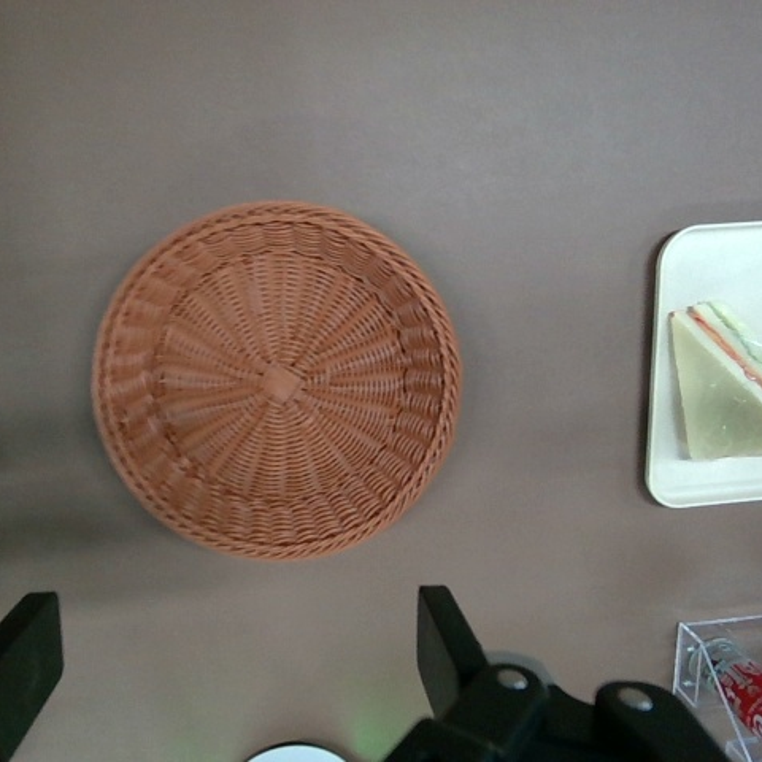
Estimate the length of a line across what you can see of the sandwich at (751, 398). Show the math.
Physical size ≈ 12.3 cm
Edges: (740, 321), (759, 454)
Apparent size = √((759 − 740)² + (454 − 321)²) = 134 px
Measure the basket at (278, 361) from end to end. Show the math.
Physical size ≈ 29.2 cm
Edges: (93, 366), (457, 394)
Apparent size = √((457 − 93)² + (394 − 366)²) = 365 px
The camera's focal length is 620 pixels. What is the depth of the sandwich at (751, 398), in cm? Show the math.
Depth = focal length × physical size ÷ apparent size = 620 × 12.3 ÷ 134 = 56.9 cm
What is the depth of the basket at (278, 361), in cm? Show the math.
Depth = focal length × physical size ÷ apparent size = 620 × 29.2 ÷ 365 = 49.6 cm
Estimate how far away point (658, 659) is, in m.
0.637
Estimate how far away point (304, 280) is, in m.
0.519
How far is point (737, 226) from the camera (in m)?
0.541
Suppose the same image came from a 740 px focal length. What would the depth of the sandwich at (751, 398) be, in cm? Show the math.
Depth = focal length × physical size ÷ apparent size = 740 × 12.3 ÷ 134 = 67.9 cm
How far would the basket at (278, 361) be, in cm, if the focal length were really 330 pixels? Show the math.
Depth = focal length × physical size ÷ apparent size = 330 × 29.2 ÷ 365 = 26.4 cm
